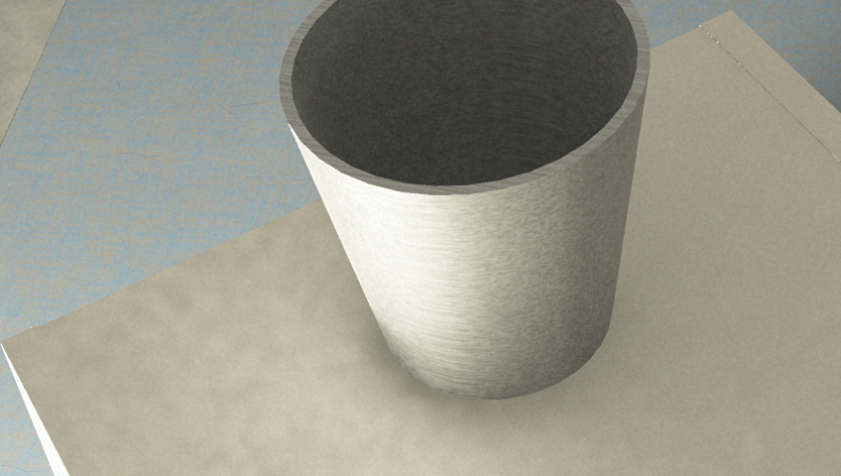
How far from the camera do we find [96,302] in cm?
57.7

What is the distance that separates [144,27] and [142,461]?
2.733 feet

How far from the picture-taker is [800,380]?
52.9 cm

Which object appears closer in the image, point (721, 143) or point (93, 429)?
point (93, 429)

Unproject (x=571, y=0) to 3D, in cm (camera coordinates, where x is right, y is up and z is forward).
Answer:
(3.8, 6.0, 51.7)

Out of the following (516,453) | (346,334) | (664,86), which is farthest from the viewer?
(664,86)

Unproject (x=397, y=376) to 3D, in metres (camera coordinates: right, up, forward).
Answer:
(-0.006, -0.037, 0.546)

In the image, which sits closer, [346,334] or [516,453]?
[516,453]

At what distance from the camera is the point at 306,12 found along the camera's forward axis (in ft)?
4.361

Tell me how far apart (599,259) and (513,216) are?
0.044m

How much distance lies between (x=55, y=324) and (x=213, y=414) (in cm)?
6.0

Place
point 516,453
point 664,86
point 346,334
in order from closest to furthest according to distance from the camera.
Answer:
point 516,453, point 346,334, point 664,86

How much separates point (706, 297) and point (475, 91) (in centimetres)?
8.4

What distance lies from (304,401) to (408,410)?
0.093 feet

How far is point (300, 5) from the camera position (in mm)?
1335

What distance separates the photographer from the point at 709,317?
547mm

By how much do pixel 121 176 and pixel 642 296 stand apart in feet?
2.399

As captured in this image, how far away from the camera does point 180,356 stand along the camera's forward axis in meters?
0.560

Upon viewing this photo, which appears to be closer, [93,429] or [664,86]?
[93,429]

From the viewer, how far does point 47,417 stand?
550 millimetres

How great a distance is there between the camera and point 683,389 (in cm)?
53.1

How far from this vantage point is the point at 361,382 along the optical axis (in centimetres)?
54.6

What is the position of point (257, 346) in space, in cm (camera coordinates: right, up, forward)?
(-4.5, -3.0, 55.9)
